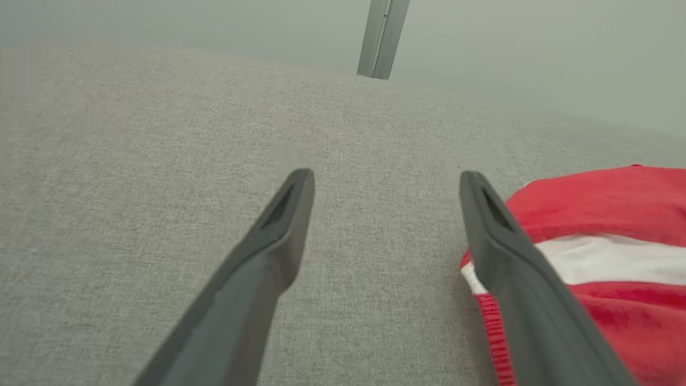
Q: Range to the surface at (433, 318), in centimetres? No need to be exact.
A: 20 centimeters
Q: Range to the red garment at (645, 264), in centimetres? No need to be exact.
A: 18 centimeters
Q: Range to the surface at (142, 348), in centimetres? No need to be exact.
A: 17 centimeters
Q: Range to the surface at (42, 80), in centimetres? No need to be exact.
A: 31 centimeters
